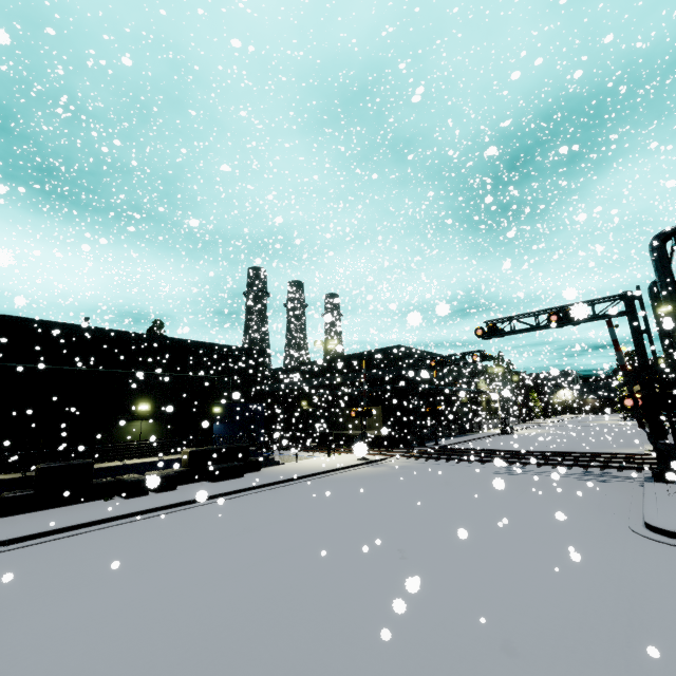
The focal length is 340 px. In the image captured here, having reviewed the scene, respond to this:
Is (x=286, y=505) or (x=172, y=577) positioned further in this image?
(x=286, y=505)

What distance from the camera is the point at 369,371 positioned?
135 feet

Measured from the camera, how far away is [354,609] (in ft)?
21.7

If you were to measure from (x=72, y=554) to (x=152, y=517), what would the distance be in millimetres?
3643

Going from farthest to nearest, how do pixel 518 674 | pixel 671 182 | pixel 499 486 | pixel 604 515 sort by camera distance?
pixel 604 515 → pixel 671 182 → pixel 518 674 → pixel 499 486

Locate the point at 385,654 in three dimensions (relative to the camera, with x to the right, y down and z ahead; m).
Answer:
(0.74, 5.01, 5.35)

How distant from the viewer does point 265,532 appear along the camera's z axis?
11234 mm

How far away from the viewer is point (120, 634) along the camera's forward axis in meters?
6.14

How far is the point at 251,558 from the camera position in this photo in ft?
30.3

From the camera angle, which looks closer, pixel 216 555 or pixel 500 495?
pixel 216 555

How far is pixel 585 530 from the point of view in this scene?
33.7 feet

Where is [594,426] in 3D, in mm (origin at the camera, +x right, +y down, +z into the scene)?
(43906, 15118, 57938)

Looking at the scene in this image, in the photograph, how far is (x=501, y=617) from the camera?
6.18 m

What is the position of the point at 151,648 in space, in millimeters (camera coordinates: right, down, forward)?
(-3167, 5267, 5742)

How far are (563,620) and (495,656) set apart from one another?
1.77 metres

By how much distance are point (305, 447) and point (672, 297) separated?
33.8m

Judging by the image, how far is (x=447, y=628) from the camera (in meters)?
5.91

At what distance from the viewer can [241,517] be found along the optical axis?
13.1m

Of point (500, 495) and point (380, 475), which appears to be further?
point (380, 475)

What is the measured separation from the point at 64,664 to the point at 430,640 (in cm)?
593

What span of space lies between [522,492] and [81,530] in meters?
17.6

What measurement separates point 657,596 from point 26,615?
12663mm

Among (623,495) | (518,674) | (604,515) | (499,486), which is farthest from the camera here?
(623,495)
